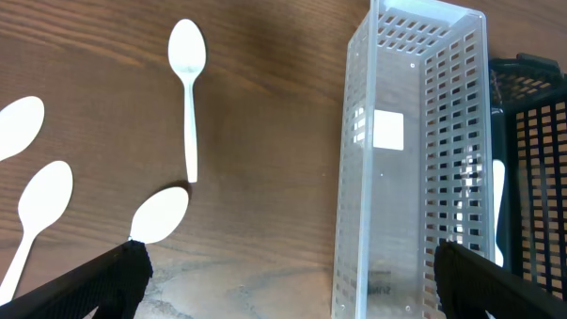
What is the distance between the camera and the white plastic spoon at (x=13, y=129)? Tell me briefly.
The white plastic spoon at (x=13, y=129) appears at a camera distance of 280 millimeters.
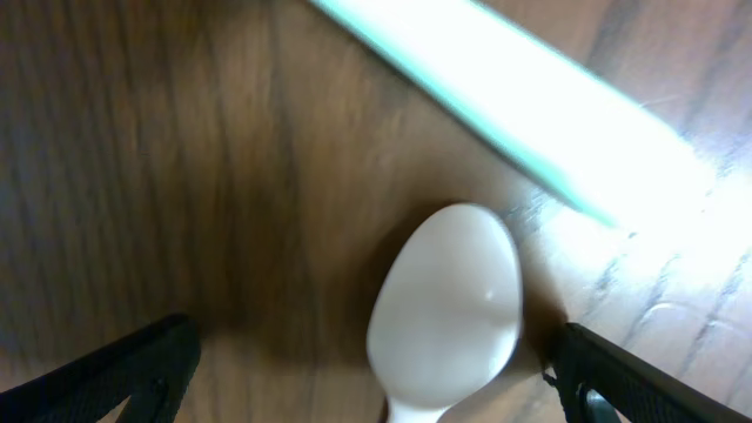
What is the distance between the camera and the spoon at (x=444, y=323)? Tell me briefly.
The spoon at (x=444, y=323) appears at a camera distance of 91 millimeters.
